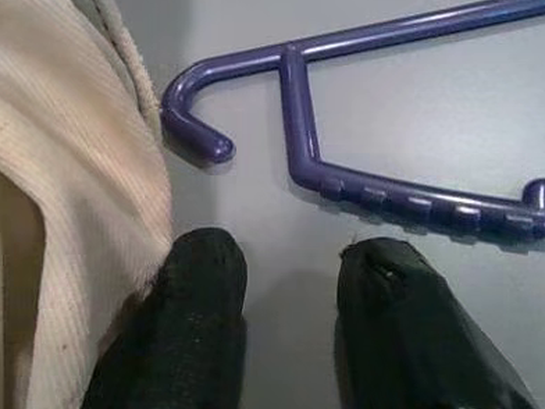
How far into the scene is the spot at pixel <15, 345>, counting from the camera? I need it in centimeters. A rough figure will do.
It's roughly 8cm from the lens.

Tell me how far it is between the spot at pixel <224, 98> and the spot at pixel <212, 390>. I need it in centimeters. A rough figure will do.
About 10cm apart.

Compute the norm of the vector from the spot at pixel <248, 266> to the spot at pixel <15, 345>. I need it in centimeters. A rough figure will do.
About 5cm, straight-line.

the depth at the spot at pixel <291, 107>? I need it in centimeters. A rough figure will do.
Somewhere near 14cm.

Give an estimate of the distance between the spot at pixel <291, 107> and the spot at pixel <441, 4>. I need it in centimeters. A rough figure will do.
They're about 5cm apart.

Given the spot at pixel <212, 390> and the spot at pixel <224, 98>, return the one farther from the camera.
The spot at pixel <224, 98> is further away.

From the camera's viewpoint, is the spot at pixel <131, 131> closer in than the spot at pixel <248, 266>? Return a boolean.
true

